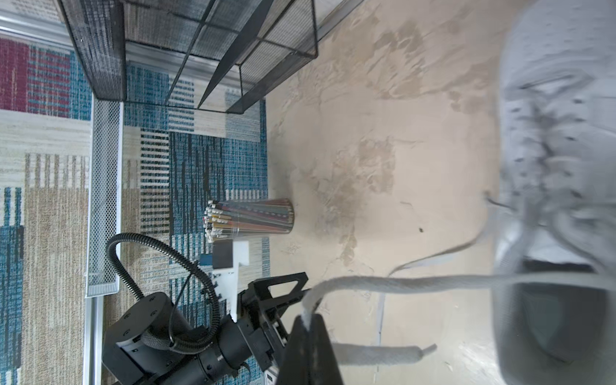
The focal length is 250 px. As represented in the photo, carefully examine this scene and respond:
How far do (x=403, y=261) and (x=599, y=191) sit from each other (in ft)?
0.747

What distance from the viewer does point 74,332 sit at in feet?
1.718

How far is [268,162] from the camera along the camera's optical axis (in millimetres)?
705

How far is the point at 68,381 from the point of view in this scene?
1.692ft

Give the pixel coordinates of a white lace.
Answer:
(398, 283)

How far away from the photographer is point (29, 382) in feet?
1.596

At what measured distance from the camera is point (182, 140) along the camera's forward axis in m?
0.658

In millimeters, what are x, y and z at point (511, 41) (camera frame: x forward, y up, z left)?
(206, 119, -171)

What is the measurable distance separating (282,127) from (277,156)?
0.241ft

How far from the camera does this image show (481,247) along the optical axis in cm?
27.0

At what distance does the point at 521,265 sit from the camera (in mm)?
166

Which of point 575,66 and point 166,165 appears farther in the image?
point 166,165

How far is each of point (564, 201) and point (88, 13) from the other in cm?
43.6

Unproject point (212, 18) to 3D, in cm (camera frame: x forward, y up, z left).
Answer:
(50.0, 33.1, 19.4)

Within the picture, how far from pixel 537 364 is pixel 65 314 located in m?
0.757

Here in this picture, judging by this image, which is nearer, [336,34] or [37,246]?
[336,34]

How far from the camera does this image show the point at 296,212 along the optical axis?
58.2cm

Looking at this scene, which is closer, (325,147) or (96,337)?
(325,147)
